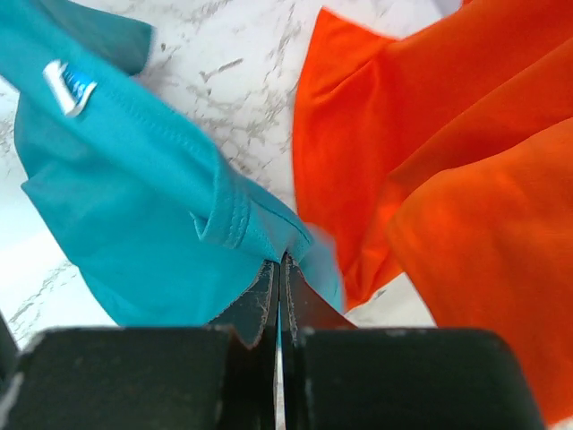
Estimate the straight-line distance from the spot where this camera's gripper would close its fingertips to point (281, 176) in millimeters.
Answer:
309

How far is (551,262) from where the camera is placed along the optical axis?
13.1 centimetres

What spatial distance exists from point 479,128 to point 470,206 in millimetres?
46

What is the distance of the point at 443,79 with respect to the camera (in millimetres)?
333

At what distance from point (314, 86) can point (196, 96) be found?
0.510 ft

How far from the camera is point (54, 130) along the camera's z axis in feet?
0.955

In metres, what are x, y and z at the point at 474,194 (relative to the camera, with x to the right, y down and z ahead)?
(0.096, -0.011, 0.176)

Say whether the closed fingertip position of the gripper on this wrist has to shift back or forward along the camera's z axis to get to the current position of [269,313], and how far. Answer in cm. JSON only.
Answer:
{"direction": "back", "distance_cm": 6.1}

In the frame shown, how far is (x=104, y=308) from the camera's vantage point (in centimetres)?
34.8

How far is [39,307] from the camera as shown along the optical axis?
36.6 cm

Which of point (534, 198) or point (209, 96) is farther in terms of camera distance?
point (209, 96)

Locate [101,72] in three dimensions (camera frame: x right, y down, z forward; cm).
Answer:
(-8.8, -6.9, 16.6)

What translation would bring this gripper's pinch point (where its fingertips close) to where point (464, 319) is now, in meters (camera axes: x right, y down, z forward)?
(0.086, 0.028, 0.014)

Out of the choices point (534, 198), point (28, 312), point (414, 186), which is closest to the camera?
point (534, 198)

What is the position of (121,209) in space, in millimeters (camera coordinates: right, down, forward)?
(-136, -6, 291)

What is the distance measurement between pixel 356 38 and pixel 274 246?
0.464 metres

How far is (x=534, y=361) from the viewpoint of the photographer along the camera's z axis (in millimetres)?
129

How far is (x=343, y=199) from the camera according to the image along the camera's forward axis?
460 mm

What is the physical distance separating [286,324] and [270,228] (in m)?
0.068

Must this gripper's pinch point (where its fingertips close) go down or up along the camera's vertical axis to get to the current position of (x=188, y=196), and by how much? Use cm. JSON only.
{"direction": "up", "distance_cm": 2.9}

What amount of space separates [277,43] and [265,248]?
0.421 meters

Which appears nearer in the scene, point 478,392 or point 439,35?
point 478,392

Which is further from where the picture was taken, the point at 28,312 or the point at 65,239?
the point at 28,312

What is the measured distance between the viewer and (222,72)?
453 mm

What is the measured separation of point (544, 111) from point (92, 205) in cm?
31.1

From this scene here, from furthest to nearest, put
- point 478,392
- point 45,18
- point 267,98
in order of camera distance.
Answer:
point 267,98 > point 45,18 > point 478,392

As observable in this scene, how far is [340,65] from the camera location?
48.6 centimetres
